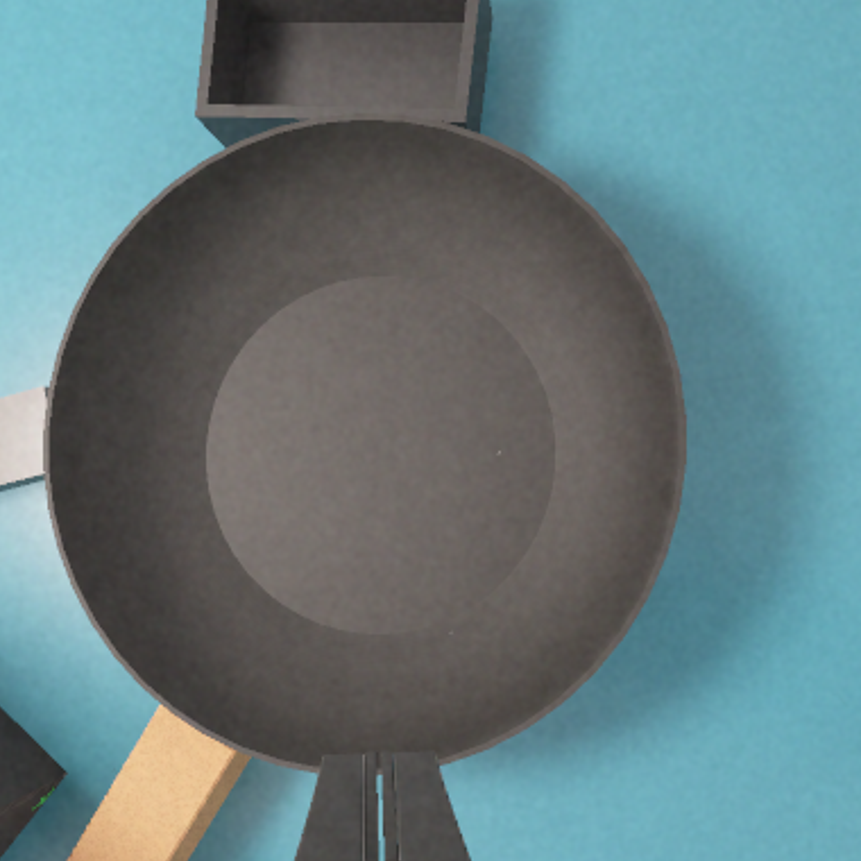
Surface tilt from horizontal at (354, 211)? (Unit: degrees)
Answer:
38
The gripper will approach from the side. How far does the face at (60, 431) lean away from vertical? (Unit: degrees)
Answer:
5
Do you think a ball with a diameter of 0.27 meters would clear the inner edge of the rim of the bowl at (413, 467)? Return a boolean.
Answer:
false
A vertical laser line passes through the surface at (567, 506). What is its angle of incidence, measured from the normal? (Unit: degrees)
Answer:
28
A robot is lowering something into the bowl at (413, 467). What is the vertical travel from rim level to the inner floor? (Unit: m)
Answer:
0.04
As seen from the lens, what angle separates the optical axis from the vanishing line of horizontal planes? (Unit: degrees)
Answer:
80
